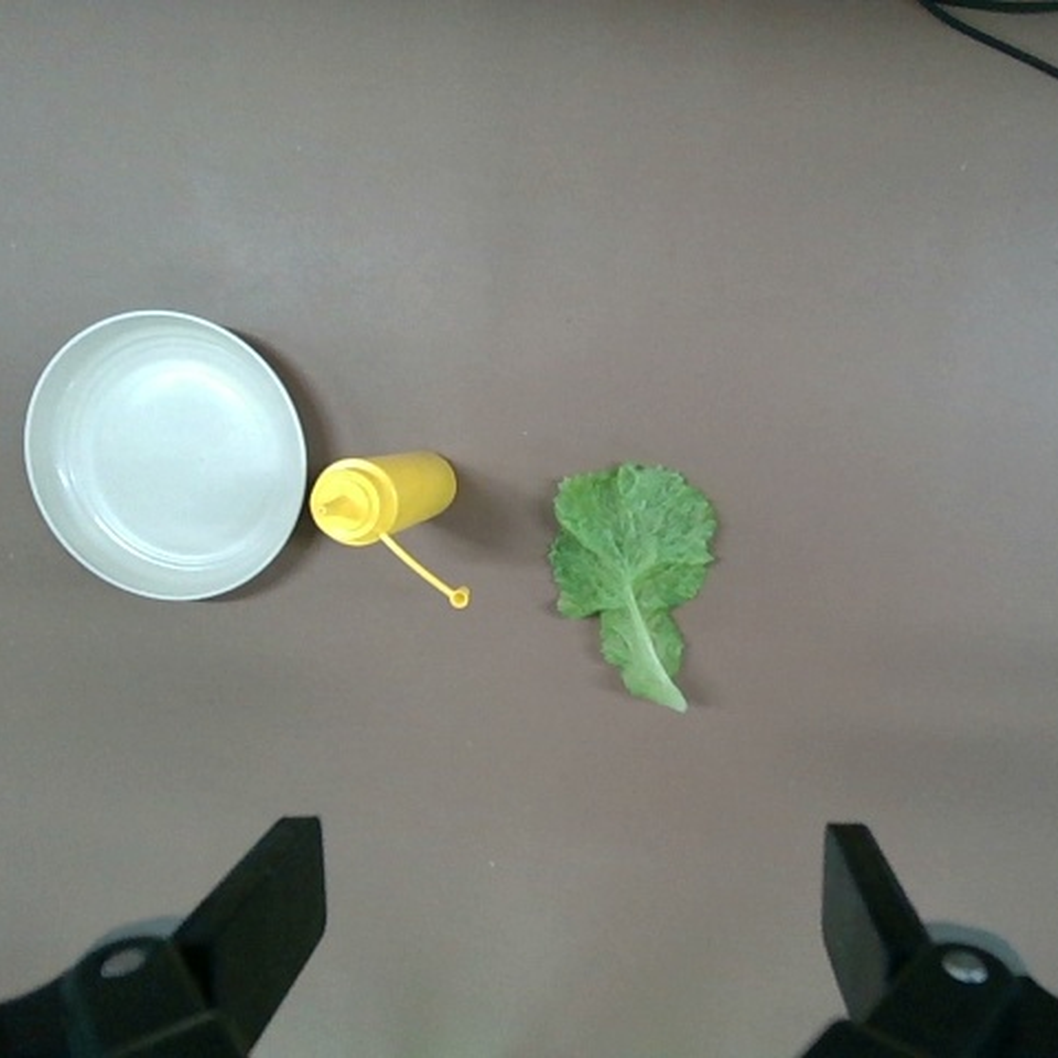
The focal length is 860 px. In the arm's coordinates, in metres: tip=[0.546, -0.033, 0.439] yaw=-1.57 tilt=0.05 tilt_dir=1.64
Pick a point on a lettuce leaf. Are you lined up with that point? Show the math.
Lettuce leaf: at (629, 556)
Spot straight below the gripper: (646, 545)
Gap right in the picture ≈ -0.012 m
Gap up in the picture ≈ -0.007 m
Picture right, in the arm's axes = (cos(yaw), sin(yaw)) = (cos(-1.57), sin(-1.57)) = (0.001, -1.000)
Picture up, in the arm's axes = (-sin(yaw), cos(yaw)) = (1.000, 0.001)
Move = gap right × picture right + gap up × picture up = -0.012 × (0.001, -1.000) + (-0.007) × (1.000, 0.001) = (-0.007, 0.012) m
Goal = tip + move = (0.546, -0.033) + (-0.007, 0.012) = (0.539, -0.021) m
Distance to move = √((-0.007)² + 0.012²) = 0.014 m
Lined up (within 0.02 m)? 0.014 < 0.02, so yes
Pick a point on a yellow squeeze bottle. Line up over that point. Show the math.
Yellow squeeze bottle: at (375, 497)
Spot straight below the gripper: (646, 545)
Gap right in the picture ≈ -0.144 m
Gap up in the picture ≈ 0.044 m
Picture right, in the arm's axes = (cos(yaw), sin(yaw)) = (cos(-1.57), sin(-1.57)) = (0.001, -1.000)
Picture up, in the arm's axes = (-sin(yaw), cos(yaw)) = (1.000, 0.001)
Move = gap right × picture right + gap up × picture up = -0.144 × (0.001, -1.000) + 0.044 × (1.000, 0.001) = (0.044, 0.144) m
Goal = tip + move = (0.546, -0.033) + (0.044, 0.144) = (0.590, 0.111) m
Distance to move = √(0.044² + 0.144²) = 0.151 m
Lined up before the move (within 0.02 m)? 0.151 ≥ 0.02, so no
